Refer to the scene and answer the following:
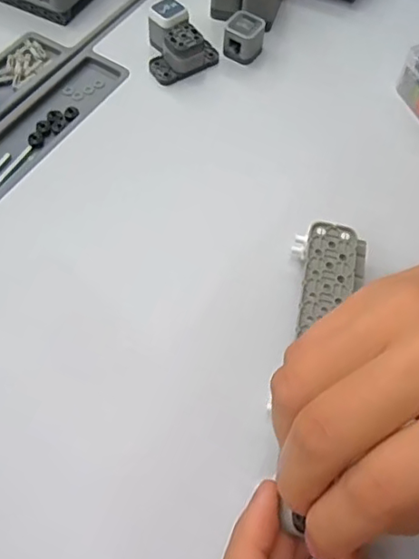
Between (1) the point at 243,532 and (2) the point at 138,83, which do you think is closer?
(1) the point at 243,532

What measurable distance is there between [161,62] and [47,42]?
3.62 inches

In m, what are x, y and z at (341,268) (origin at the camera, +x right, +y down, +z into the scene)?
(0.068, -0.007, 0.292)

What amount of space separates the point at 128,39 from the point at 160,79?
0.185 ft

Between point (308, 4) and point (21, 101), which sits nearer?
point (21, 101)

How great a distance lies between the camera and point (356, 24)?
16.42 inches

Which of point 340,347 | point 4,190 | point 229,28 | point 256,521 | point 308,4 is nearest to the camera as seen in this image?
point 340,347

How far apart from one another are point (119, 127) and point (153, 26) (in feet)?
0.276

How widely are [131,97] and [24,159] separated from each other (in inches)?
3.36

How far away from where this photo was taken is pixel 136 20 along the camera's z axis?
1.373 feet

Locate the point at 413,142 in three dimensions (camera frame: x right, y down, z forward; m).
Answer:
(0.138, -0.094, 0.374)

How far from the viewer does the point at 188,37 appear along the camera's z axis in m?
0.368

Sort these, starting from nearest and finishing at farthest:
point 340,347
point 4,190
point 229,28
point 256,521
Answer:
point 340,347, point 256,521, point 4,190, point 229,28

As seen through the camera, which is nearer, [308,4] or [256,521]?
[256,521]

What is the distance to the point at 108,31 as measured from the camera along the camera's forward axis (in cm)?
41.2

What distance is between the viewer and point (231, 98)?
385 millimetres

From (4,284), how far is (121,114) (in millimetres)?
137

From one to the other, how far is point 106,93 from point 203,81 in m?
0.070

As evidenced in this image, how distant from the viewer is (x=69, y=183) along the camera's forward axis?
352 millimetres

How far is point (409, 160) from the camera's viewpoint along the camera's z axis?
0.371 metres

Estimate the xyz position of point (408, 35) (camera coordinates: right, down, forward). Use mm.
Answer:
(153, -187, 412)

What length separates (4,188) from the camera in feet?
1.128

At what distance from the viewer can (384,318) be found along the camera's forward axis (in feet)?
0.580
